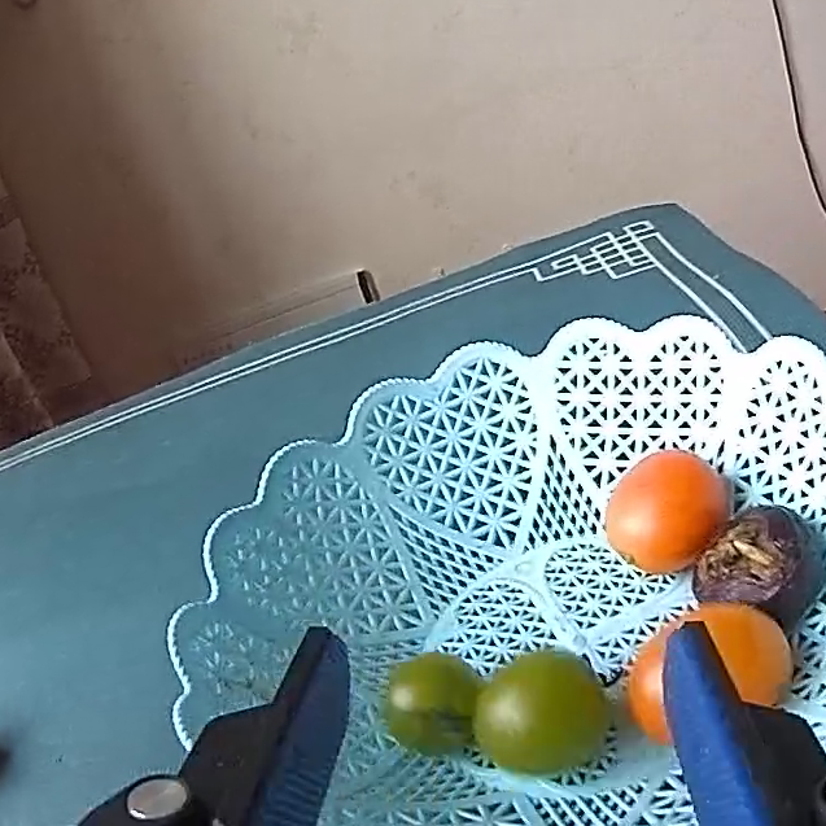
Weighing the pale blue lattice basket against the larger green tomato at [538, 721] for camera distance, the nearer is the larger green tomato.
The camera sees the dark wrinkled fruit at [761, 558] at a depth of 210 mm.
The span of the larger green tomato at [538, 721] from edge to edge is 34 mm.
